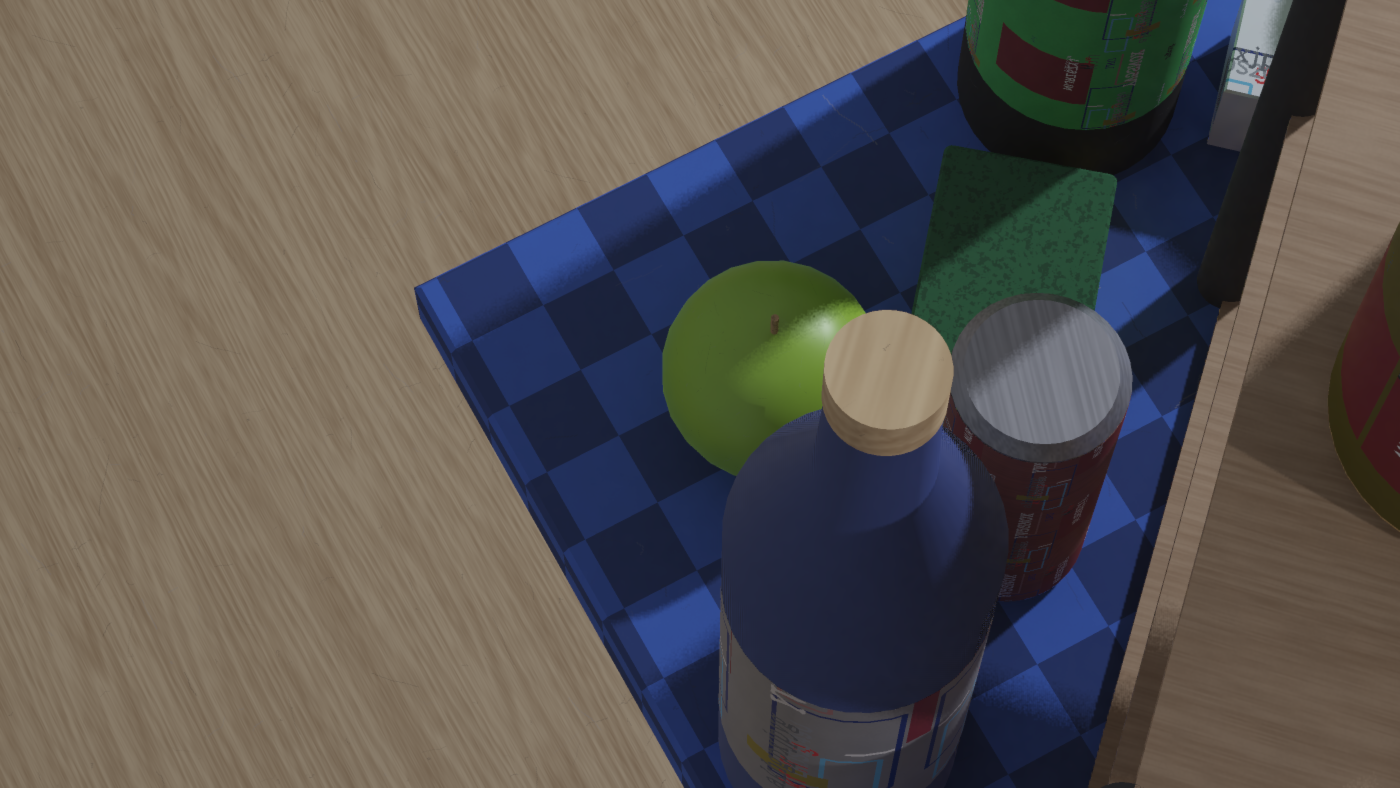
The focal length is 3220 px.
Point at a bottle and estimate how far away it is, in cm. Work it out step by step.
Pixel: (858, 576)
Edges: (722, 547), (1007, 552)
Size in pixels = √((1007 − 722)² + (552 − 547)²) = 285 px
Physical size ≈ 7.5 cm
Depth = focal length × physical size / size in pixels = 3220 × 7.5 / 285 = 84.7 cm
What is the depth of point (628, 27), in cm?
206.2
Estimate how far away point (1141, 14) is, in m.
0.991
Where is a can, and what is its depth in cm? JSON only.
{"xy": [1040, 424], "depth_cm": 92.1}
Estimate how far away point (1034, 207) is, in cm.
105.8
